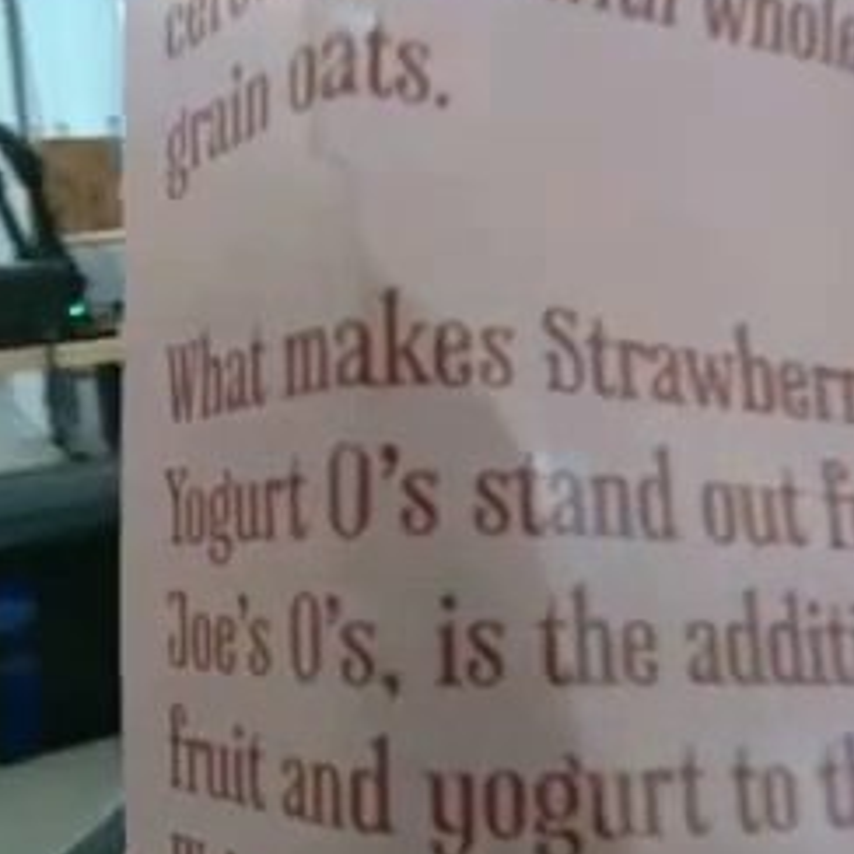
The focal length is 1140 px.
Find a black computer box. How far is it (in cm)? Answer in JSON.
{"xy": [29, 572], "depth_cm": 230.7}
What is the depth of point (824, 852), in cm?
4.1
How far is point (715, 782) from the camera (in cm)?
4.0
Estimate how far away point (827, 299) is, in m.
0.044
